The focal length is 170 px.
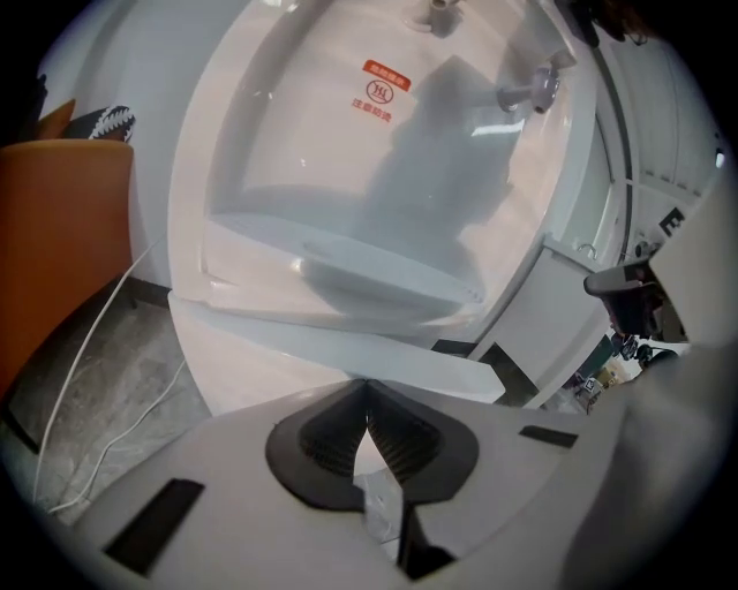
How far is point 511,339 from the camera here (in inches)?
31.76

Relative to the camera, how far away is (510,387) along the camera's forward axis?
2.608 feet

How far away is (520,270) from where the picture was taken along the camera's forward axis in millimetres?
787

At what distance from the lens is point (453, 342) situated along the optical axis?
91.6cm

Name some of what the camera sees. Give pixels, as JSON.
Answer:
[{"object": "door", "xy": [345, 357]}]

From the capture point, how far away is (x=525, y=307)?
782 mm
